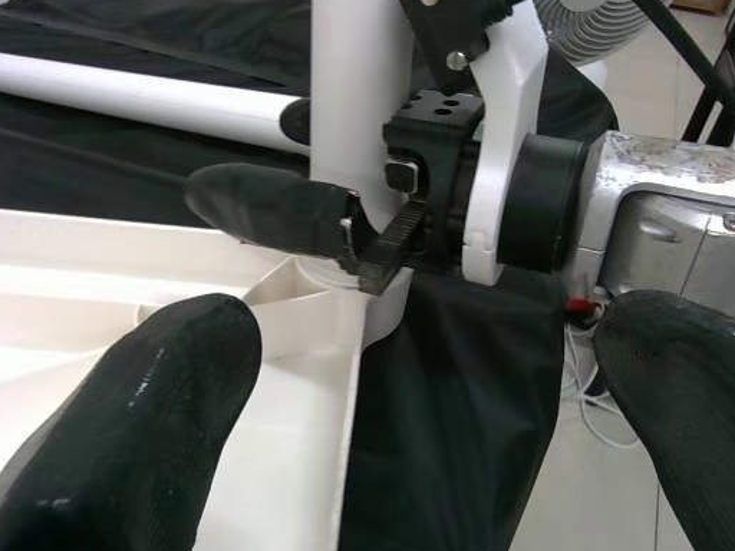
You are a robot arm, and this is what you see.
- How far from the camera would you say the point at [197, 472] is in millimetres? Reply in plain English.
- In camera coordinates, the point at [197, 472] has a depth of 75mm.
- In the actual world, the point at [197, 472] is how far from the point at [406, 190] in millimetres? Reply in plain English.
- The point at [406, 190] lies at a distance from the point at [197, 472] of about 171mm.
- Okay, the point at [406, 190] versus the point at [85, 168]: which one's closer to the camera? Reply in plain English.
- The point at [406, 190] and the point at [85, 168] differ in depth, and the closer of them is the point at [406, 190].
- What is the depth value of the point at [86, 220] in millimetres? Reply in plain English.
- The camera is separated from the point at [86, 220] by 266mm.
